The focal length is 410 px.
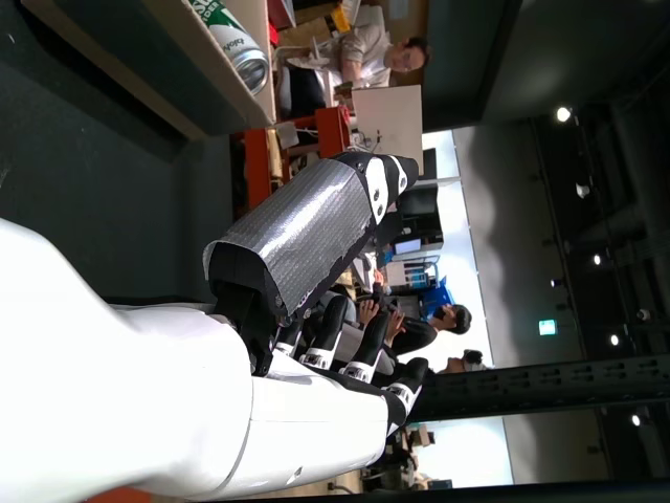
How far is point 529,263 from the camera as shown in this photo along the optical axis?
5.434 m

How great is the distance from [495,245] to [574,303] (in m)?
1.226

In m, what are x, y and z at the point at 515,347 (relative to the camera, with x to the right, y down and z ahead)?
(2.310, 1.218, 5.347)

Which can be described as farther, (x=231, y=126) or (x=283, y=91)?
(x=283, y=91)

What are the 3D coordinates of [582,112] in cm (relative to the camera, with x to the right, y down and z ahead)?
(326.1, -189.2, 544.7)

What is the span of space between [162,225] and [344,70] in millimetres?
2208

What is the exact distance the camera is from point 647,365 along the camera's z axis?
38.5 centimetres

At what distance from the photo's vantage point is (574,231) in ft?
17.661

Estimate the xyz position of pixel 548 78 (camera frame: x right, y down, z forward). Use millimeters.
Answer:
(2544, -2139, 4952)

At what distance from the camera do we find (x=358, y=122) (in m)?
2.080

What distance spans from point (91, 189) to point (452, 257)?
550.3cm

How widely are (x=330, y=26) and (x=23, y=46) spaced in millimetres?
3974

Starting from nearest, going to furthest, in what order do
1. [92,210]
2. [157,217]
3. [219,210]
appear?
[92,210], [157,217], [219,210]

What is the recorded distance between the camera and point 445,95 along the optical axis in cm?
557.8

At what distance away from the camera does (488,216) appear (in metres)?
5.558

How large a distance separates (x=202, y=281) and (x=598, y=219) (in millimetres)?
6080

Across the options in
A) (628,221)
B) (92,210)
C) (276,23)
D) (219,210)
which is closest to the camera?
(92,210)

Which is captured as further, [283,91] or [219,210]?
[283,91]

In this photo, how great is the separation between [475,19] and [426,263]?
2902mm

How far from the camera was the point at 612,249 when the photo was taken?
518.0 centimetres

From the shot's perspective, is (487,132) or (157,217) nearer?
(157,217)

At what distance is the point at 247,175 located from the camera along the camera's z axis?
60.19 inches

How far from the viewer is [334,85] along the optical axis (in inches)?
87.69
